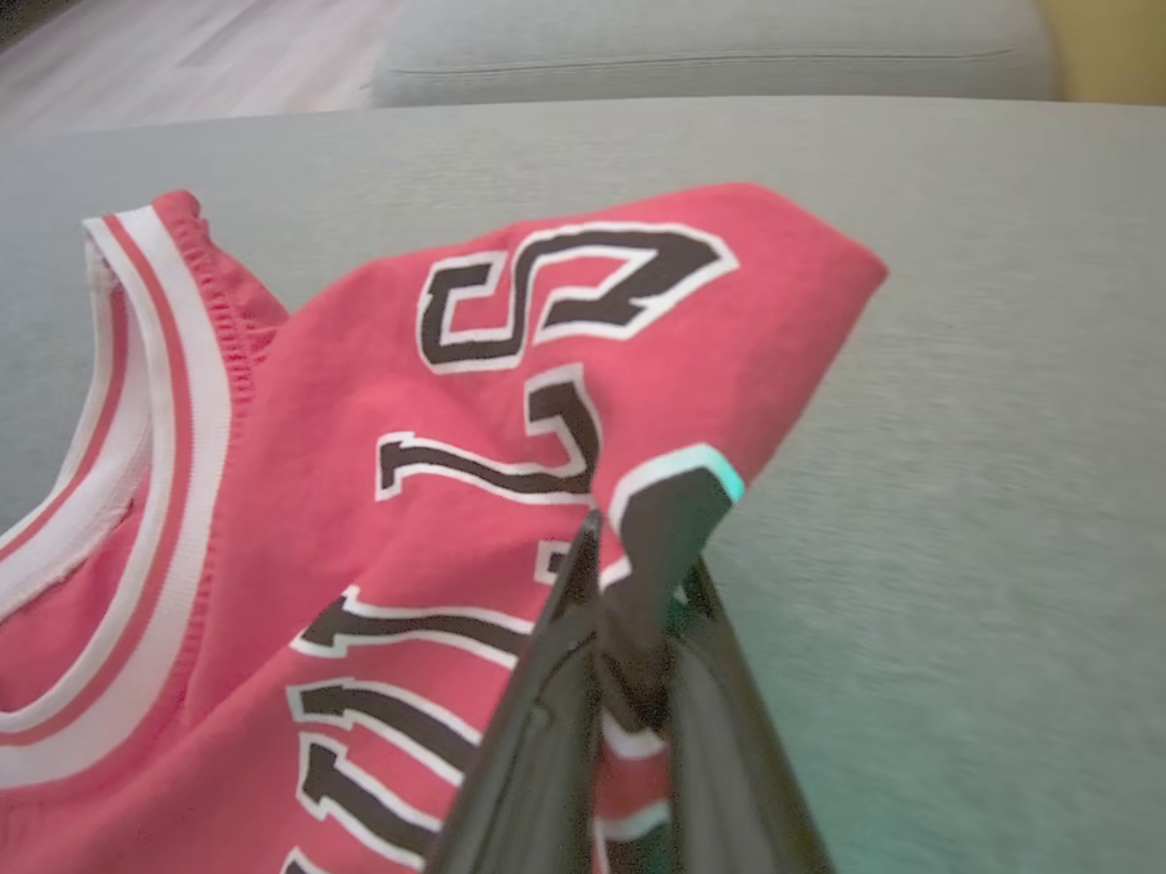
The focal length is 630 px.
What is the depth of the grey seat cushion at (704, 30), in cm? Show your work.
True size: about 54.2 cm
Endpoints: (391, 34), (1042, 27)
Size in pixels = sqrt((1042 - 391)^2 + (34 - 27)^2) = 651 px
Depth = focal length * true size / size in pixels = 630 * 54.2 / 651 = 52.5 cm
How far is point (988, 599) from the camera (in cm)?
17.1
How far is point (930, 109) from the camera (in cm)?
34.0
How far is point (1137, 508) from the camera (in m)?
0.182
